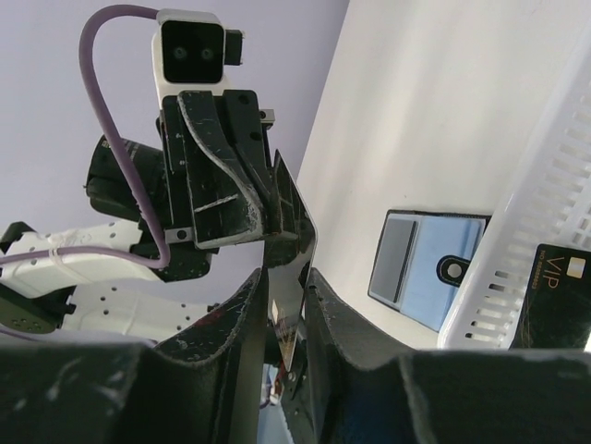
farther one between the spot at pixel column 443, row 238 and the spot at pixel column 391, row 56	the spot at pixel column 391, row 56
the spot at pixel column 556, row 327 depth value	21 centimetres
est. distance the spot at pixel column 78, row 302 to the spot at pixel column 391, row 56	55 centimetres
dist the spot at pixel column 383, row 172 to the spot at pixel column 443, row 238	17 centimetres
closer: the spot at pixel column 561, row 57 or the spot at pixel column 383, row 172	the spot at pixel column 561, row 57
